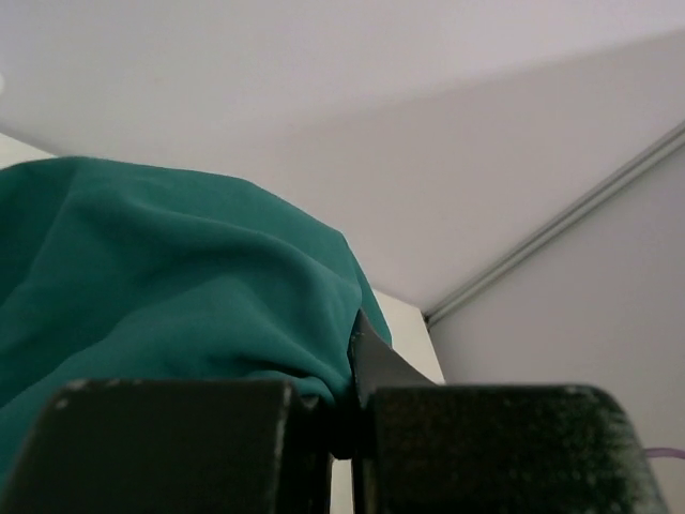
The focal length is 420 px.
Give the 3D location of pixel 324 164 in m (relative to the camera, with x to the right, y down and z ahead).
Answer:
(-0.033, -0.154, 0.670)

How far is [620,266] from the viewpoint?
74.9cm

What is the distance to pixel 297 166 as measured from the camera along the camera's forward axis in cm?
66.3

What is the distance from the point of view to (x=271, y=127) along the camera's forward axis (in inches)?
23.95

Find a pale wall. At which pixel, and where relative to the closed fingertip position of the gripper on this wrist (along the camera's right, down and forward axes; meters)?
(321, 107), offset (-0.032, -0.237, 0.449)

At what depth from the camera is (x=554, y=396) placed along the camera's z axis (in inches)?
1.31

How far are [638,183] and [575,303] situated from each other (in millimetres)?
255

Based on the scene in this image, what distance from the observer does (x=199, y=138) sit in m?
0.603

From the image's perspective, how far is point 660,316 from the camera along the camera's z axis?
0.673 meters

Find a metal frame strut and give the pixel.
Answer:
(557,230)

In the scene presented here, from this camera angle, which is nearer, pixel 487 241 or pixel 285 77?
pixel 285 77

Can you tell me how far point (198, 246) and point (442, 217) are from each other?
0.732 meters

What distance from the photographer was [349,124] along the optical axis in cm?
62.4

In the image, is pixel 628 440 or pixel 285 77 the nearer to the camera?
pixel 628 440

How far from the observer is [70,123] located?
1.830 ft

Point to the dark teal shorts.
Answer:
[161,289]

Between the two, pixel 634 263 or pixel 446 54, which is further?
pixel 634 263

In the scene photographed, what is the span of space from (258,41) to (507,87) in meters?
0.375

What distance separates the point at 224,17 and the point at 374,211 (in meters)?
0.390

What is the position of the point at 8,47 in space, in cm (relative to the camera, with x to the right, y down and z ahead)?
(-39.7, -24.9, 48.5)
